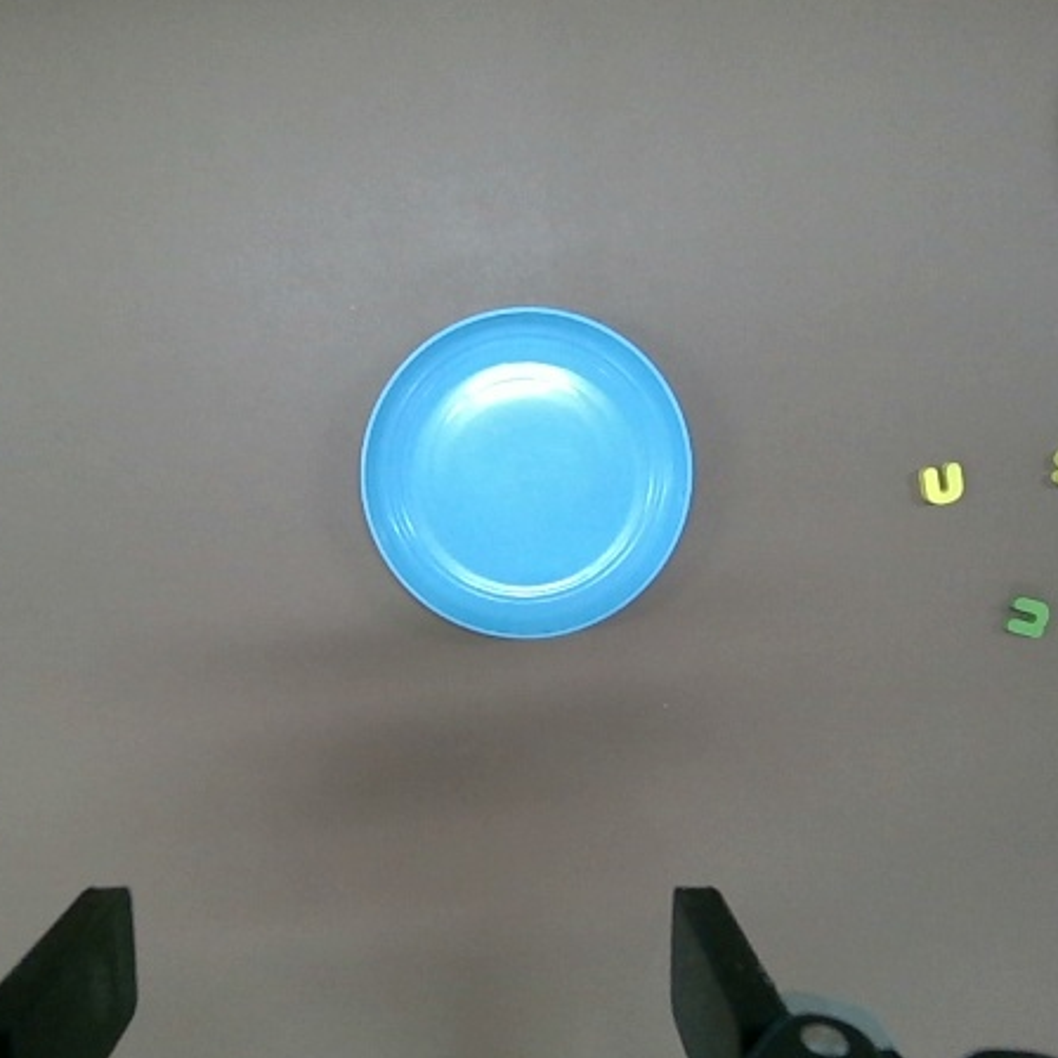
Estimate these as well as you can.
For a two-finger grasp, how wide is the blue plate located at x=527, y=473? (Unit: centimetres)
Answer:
19.9
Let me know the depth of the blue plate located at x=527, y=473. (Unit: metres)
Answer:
0.563
